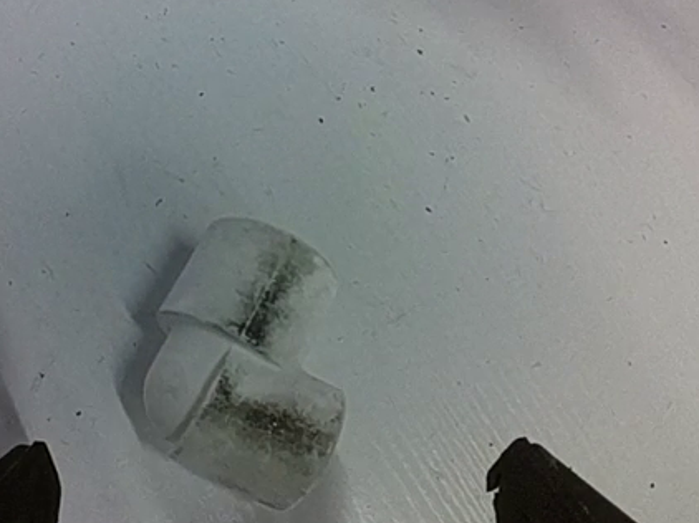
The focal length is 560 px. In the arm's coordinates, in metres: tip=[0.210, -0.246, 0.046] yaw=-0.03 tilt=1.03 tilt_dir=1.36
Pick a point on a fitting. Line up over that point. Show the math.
Fitting: at (245, 361)
Spot straight below the gripper: (256, 483)
Offset right in the picture ≈ -0.004 m
Offset up in the picture ≈ 0.027 m
Picture right, in the arm's axes = (cos(yaw), sin(yaw)) = (cos(-0.03), sin(-0.03)) = (1.000, -0.030)
Picture up, in the arm's axes = (-sin(yaw), cos(yaw)) = (0.030, 1.000)
Move = offset right · picture right + offset up · picture up = -0.004 · (1.000, -0.030) + 0.027 · (0.030, 1.000) = (-0.003, 0.027) m
Target = tip + move = (0.210, -0.246) + (-0.003, 0.027) = (0.207, -0.219) m
Length of the move = √((-0.003)² + 0.027²) = 0.027 m
Already lined up (within 0.02 m)? 0.027 ≥ 0.02, so no
